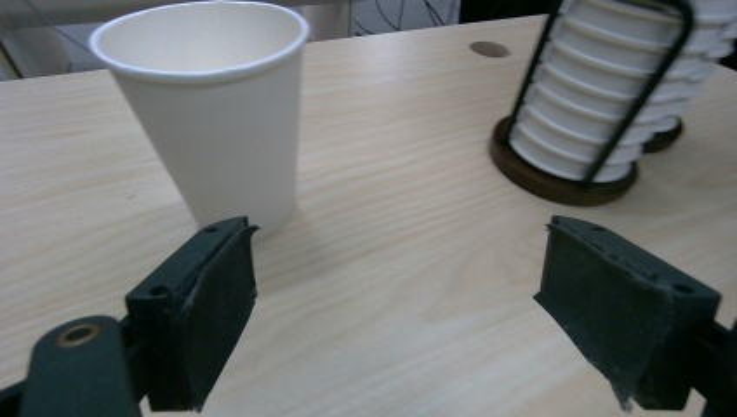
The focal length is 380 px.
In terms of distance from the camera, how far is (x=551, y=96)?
235 mm

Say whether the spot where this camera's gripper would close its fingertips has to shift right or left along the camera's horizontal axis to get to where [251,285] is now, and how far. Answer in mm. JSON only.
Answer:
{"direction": "left", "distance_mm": 40}

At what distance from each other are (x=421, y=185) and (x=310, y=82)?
173 millimetres

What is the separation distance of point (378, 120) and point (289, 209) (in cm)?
13.3

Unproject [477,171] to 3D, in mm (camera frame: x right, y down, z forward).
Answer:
(81, -28, 280)

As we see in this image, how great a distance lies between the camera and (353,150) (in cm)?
29.0

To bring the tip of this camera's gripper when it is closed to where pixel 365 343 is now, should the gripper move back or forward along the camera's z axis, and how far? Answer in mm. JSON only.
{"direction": "forward", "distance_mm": 67}

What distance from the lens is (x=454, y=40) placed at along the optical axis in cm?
46.6

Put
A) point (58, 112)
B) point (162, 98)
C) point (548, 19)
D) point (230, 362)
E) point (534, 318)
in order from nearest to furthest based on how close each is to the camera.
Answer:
point (162, 98)
point (230, 362)
point (534, 318)
point (548, 19)
point (58, 112)

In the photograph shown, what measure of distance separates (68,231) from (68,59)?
1680 mm

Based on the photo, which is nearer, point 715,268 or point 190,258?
point 190,258

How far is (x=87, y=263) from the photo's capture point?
20.2 cm

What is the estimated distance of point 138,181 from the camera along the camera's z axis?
250 millimetres

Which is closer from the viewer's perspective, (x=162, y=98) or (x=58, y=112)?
(x=162, y=98)

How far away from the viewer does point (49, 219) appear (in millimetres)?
222

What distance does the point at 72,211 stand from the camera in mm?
228

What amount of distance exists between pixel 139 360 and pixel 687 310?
9.0 cm

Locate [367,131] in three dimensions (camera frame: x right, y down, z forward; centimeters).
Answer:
(-0.1, -6.4, 31.0)

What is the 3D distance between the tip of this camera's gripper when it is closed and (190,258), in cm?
5.9

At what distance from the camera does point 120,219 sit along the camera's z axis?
0.23m

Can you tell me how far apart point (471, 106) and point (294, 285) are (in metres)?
0.24

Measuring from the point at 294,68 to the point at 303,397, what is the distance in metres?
0.14

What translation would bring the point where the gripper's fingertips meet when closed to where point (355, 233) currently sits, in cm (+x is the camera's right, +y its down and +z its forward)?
(-1.8, 0.8, 11.7)

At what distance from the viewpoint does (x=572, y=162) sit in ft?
0.81

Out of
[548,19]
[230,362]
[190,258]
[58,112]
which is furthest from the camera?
[58,112]

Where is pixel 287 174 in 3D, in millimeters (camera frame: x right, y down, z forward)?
(-44, -19, 207)
